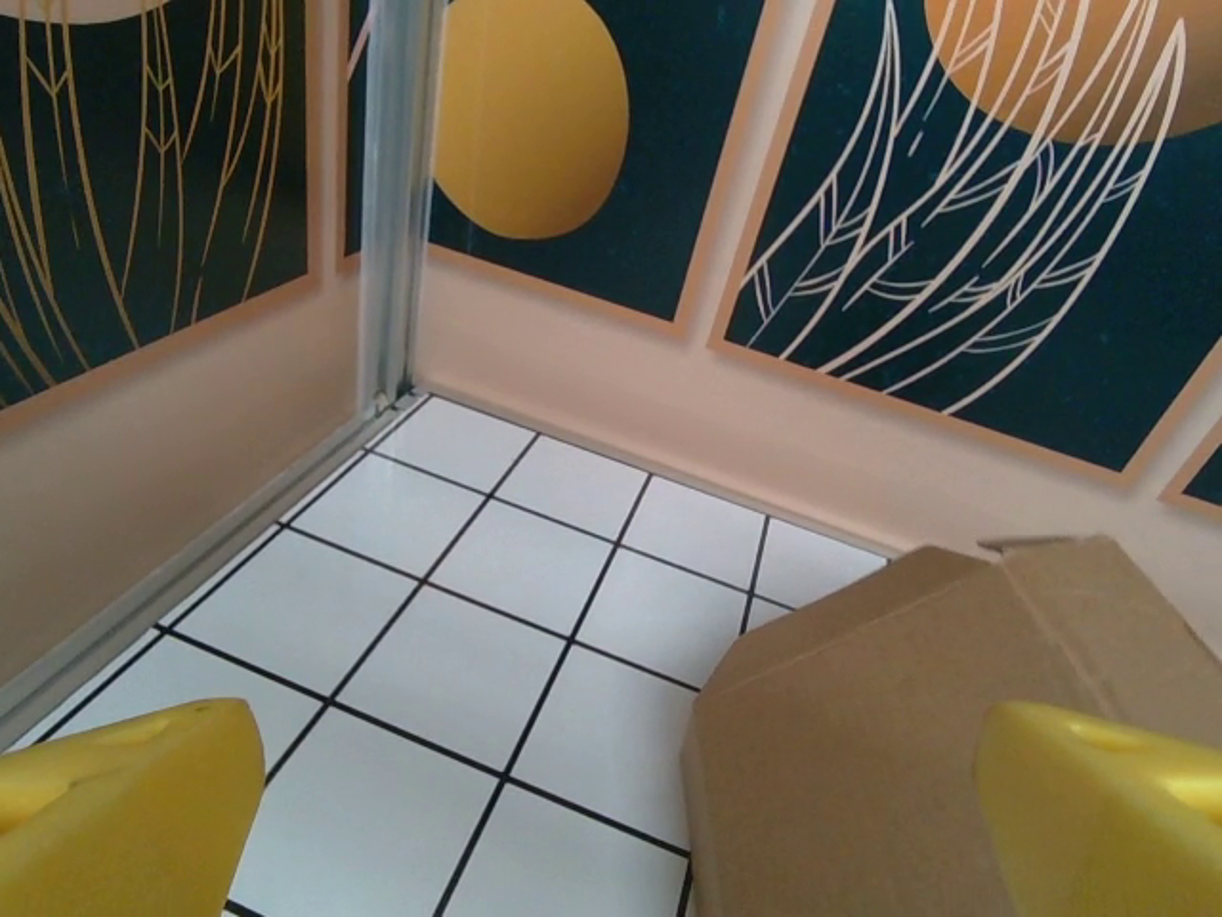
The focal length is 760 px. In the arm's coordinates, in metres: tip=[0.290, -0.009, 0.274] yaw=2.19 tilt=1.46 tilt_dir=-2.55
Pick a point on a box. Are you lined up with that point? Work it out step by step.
Box: pixel (917, 746)
Where the gripper would land if it went straight down: below the picture
Gap right in the picture ≈ 0.141 m
Gap up in the picture ≈ 0.110 m
Picture right, in the arm's axes = (cos(yaw), sin(yaw)) = (cos(2.19), sin(2.19)) = (-0.580, 0.814)
Picture up, in the arm's axes = (-sin(yaw), cos(yaw)) = (-0.814, -0.580)
Move = gap right * picture right + gap up * picture up = 0.141 * (-0.580, 0.814) + 0.110 * (-0.814, -0.580) = (-0.171, 0.051) m
Goal = tip + move = (0.290, -0.009) + (-0.171, 0.051) = (0.119, 0.042) m
Distance to move = sqrt((-0.171)^2 + 0.051^2) = 0.178 m
Lined up (within 0.02 m)? 0.178 >= 0.02, so no
